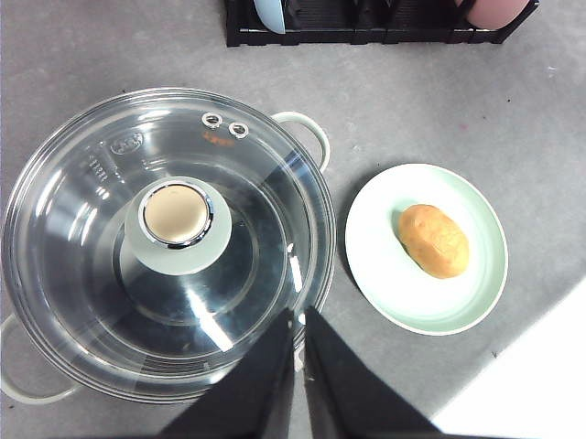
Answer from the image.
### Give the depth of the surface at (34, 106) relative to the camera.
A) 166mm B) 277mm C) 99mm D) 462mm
D)

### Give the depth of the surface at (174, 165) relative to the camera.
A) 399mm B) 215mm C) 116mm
A)

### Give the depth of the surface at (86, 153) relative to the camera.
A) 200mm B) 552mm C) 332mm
C)

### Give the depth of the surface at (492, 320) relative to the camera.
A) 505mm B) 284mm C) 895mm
A)

